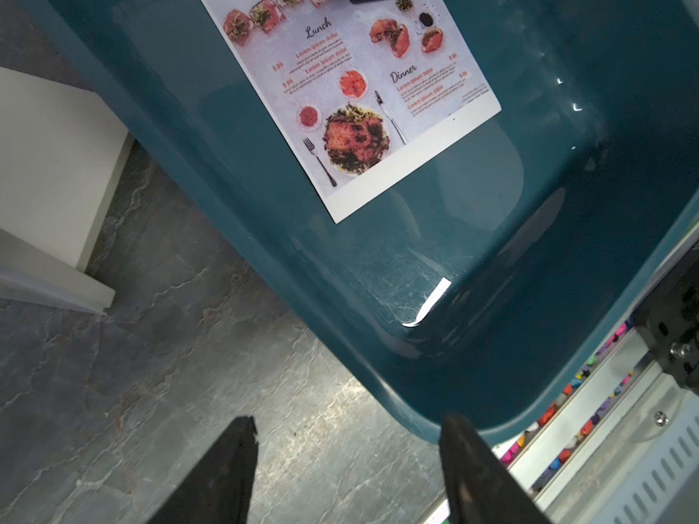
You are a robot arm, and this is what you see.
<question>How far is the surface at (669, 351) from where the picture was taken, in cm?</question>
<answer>Roughly 24.7 cm</answer>
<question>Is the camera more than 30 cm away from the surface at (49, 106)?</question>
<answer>No</answer>
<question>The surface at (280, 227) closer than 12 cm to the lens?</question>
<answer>No</answer>
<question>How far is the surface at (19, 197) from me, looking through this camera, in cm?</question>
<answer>Roughly 16.3 cm</answer>
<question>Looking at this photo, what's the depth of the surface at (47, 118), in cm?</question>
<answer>Roughly 16.5 cm</answer>
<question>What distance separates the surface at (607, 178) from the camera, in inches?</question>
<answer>Roughly 9.0 in</answer>
